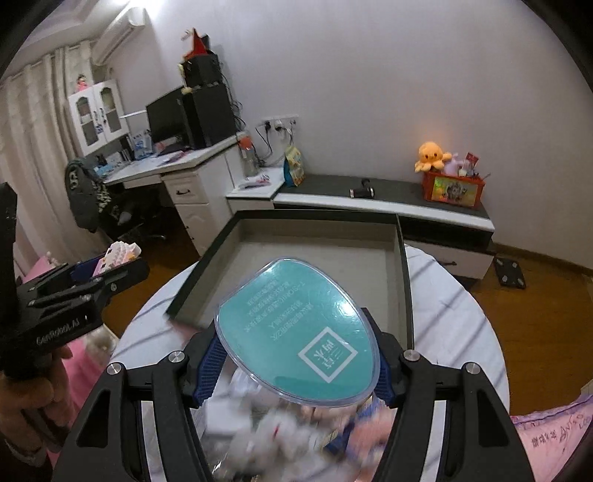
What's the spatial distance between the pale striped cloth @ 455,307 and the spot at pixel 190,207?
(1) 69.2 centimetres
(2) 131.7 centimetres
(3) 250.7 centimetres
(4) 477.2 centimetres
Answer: 2
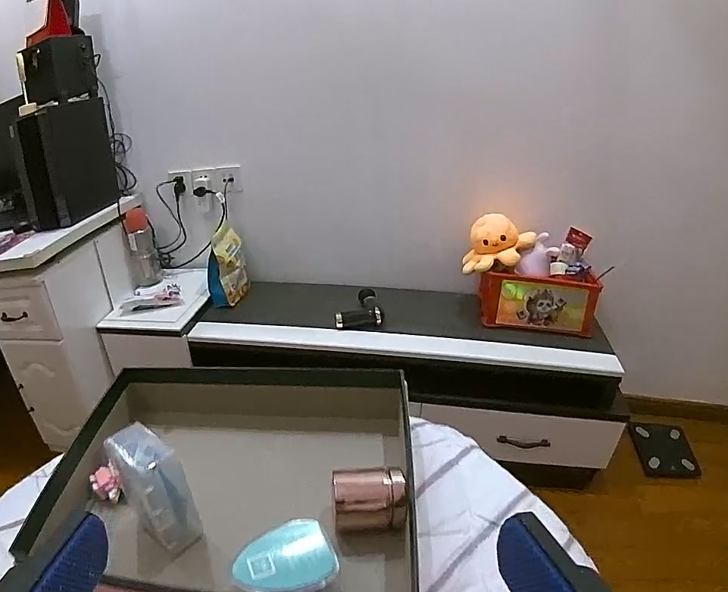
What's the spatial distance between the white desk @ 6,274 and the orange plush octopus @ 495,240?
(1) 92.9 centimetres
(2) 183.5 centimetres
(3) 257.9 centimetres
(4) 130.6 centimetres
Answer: 4
